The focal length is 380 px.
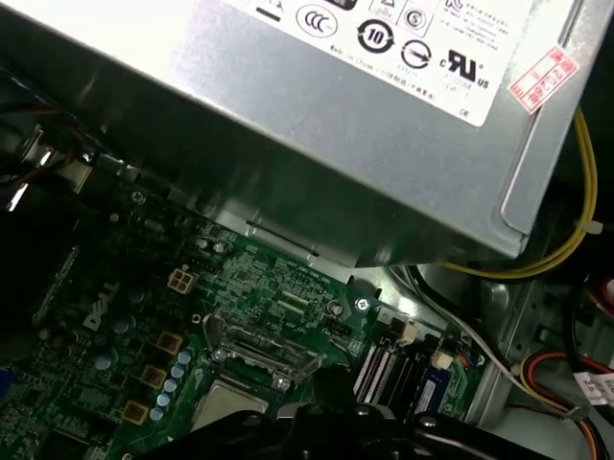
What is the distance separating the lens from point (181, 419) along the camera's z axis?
0.190 metres

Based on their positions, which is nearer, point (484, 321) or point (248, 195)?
point (248, 195)

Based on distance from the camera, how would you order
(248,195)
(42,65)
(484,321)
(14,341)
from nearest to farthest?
(42,65) → (248,195) → (14,341) → (484,321)

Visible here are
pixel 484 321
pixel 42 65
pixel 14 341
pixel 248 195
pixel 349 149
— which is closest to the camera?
pixel 349 149

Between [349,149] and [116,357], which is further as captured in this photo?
[116,357]

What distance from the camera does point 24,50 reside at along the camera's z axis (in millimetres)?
83

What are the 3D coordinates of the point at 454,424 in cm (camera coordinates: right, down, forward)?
(4.1, 5.3, 10.4)

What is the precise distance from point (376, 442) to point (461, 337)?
14.1 centimetres

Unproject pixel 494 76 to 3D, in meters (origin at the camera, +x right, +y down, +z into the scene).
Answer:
(0.036, -0.030, 0.071)

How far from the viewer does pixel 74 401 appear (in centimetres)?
18.7

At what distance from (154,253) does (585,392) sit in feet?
0.673

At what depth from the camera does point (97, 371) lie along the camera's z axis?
0.190 metres

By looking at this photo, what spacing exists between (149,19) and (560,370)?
213 mm

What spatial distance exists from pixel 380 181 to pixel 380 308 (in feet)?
0.497

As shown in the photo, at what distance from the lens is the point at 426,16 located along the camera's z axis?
0.234 feet

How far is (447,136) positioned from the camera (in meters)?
0.069

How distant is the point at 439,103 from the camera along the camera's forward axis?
0.070 m

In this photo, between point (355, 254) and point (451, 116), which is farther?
point (355, 254)

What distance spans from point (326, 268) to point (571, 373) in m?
0.127

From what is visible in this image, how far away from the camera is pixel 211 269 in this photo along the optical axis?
0.199 m

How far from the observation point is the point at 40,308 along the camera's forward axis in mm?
190

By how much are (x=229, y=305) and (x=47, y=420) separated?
10.4cm

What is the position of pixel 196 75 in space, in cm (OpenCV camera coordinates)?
(-1.9, -2.8, 6.6)
